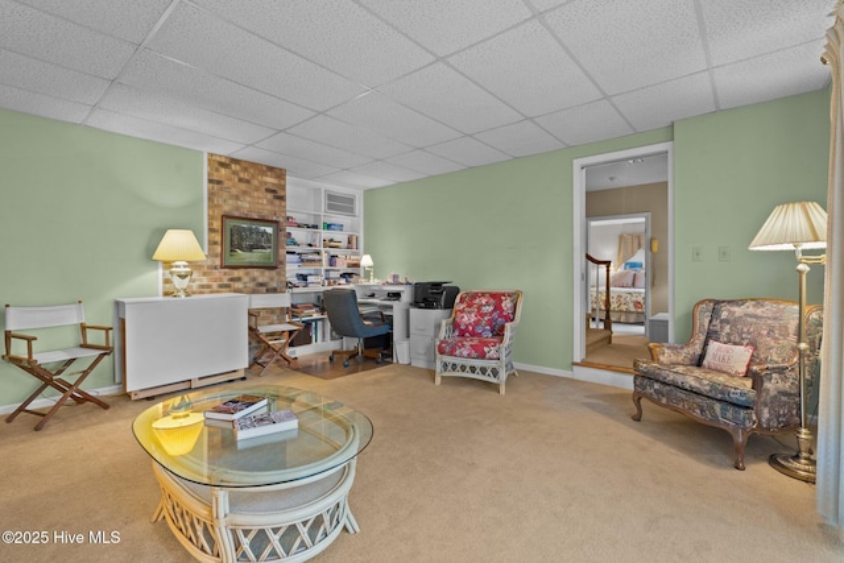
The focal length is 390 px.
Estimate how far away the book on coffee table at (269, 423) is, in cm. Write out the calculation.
Opposite edges: (233, 430), (298, 418)
Physical span ≈ 31.8 cm
Span in pixels = √((298 - 233)² + (430 - 418)²) = 66 px
Distance = focal length · physical span / span in pixels = 390 · 31.8 / 66 = 187.9 cm
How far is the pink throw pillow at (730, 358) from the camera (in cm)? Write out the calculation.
Opposite edges: (705, 351), (749, 363)
Physical span ≈ 32.0 cm
Span in pixels = √((749 - 705)² + (363 - 351)²) = 46 px
Distance = focal length · physical span / span in pixels = 390 · 32.0 / 46 = 271.3 cm
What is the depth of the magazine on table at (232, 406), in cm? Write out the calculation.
Opposite edges: (205, 418), (265, 397)
Physical span ≈ 33.7 cm
Span in pixels = √((265 - 205)² + (418 - 397)²) = 64 px
Distance = focal length · physical span / span in pixels = 390 · 33.7 / 64 = 205.4 cm
